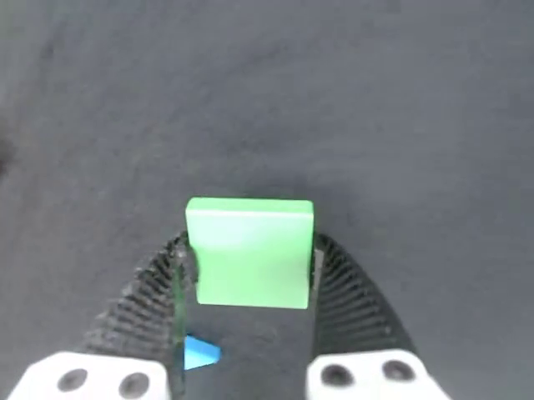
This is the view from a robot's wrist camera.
Looking at the green square at [250, 253], how wide is it? 3.8 cm
